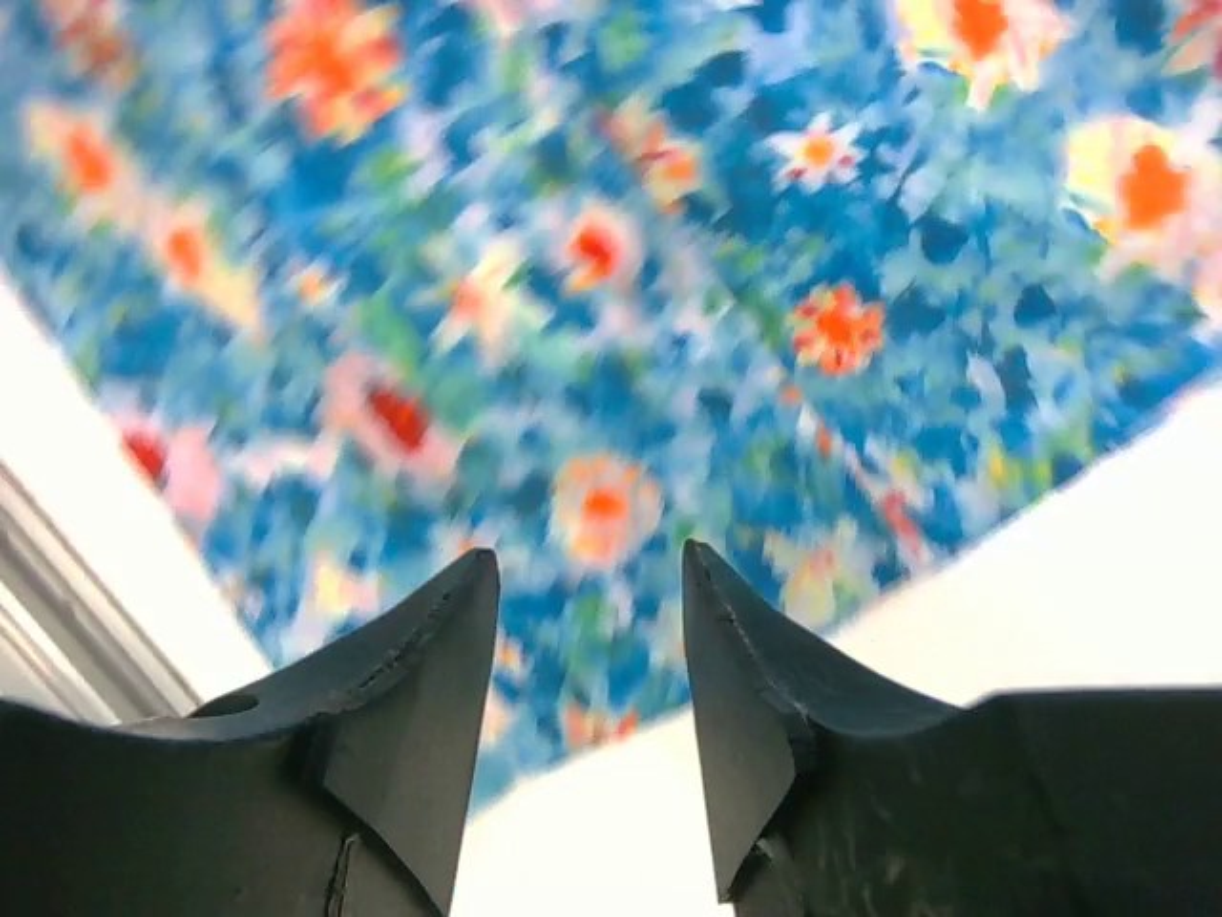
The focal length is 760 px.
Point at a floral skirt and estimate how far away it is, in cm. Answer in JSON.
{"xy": [575, 287], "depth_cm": 21.1}
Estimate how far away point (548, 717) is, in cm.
26.0
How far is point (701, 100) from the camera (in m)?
0.191
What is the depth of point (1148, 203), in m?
0.180
